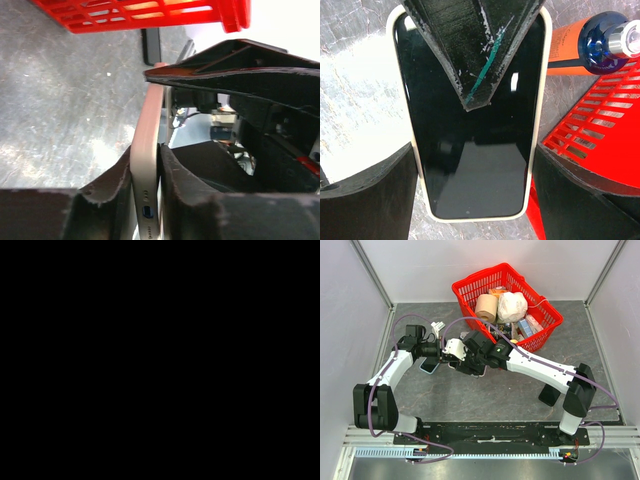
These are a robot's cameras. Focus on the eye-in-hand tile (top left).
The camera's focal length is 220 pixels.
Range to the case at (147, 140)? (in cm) About 10.2 cm.
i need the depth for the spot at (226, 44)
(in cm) The spot at (226, 44) sits about 17.5 cm away.
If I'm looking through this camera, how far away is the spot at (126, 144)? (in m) Estimated at 0.442 m.
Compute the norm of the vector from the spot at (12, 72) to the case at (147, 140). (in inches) That's roughly 8.9 in.
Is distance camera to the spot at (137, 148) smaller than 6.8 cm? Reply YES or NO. NO
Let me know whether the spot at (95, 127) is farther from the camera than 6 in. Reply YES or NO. YES
